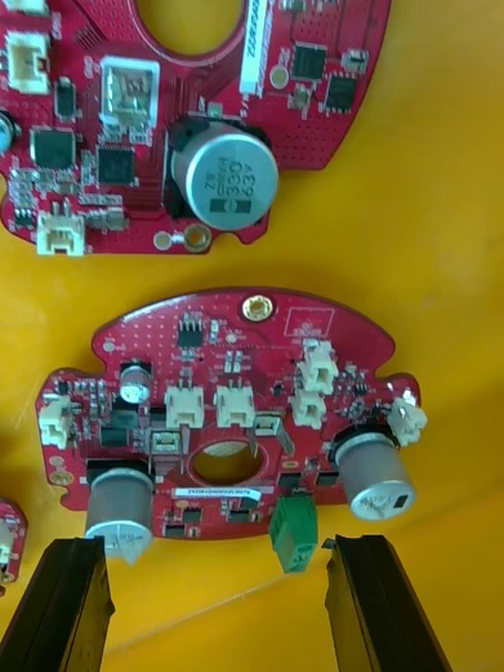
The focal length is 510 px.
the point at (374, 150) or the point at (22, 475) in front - the point at (374, 150)
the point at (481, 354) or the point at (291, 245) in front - the point at (291, 245)
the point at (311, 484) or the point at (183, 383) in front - the point at (183, 383)
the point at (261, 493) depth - 14.3 cm
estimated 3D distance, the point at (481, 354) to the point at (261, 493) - 7.1 cm
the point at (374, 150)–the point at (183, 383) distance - 6.4 cm
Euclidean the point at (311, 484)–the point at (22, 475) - 7.8 cm
